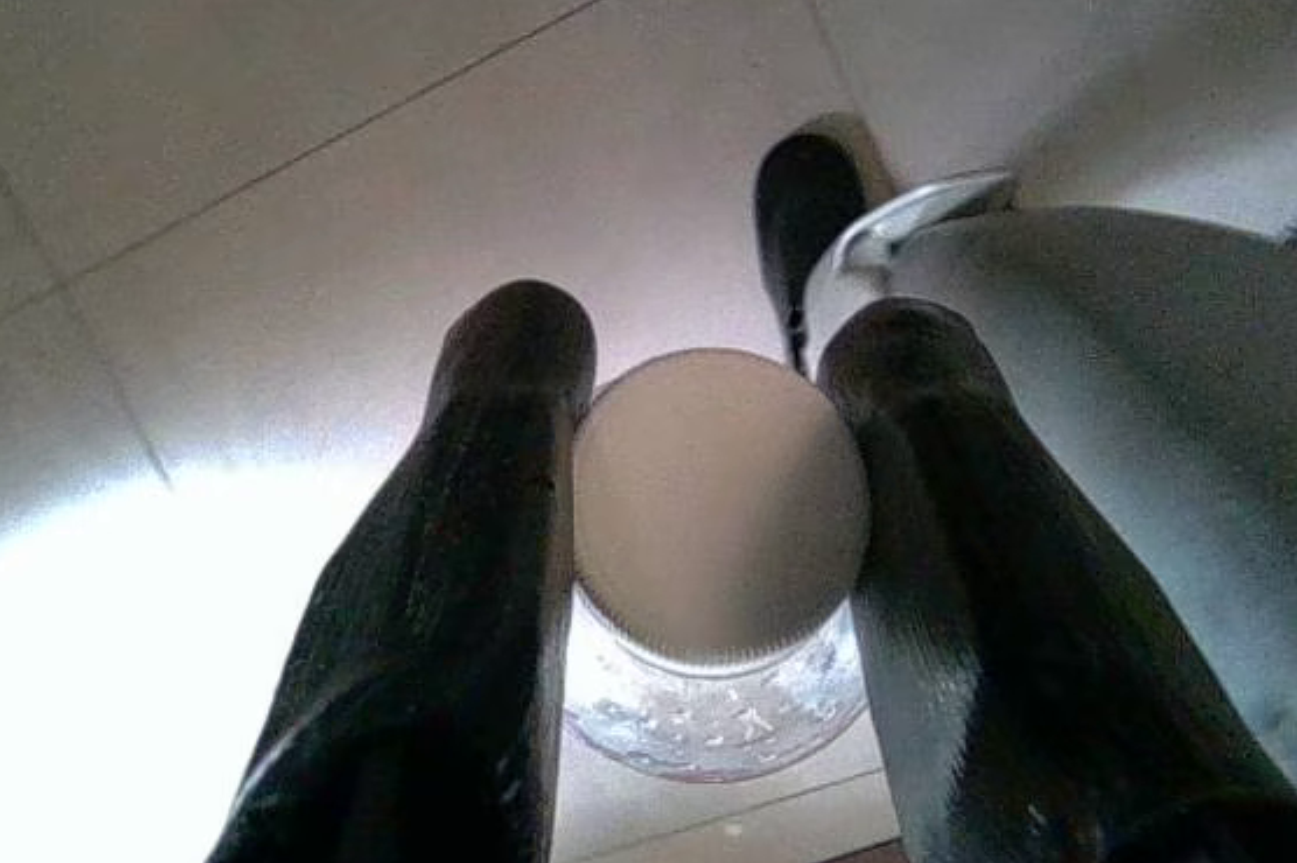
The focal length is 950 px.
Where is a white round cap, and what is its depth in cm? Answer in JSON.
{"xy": [719, 490], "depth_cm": 8.4}
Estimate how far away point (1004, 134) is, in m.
0.575
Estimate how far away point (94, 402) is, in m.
0.705
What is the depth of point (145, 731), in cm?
76.8
